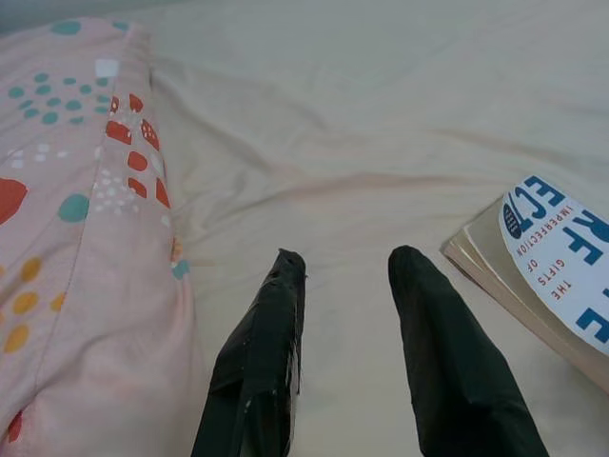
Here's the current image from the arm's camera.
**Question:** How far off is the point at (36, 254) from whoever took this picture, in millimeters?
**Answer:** 266 mm

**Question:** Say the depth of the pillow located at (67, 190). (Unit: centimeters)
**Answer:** 30.7 cm

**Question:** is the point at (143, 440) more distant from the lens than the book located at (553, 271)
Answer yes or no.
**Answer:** No

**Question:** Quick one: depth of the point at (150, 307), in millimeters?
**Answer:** 280 mm

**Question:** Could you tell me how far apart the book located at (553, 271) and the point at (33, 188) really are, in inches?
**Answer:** 17.3 in

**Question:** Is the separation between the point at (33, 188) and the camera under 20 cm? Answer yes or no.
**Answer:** No

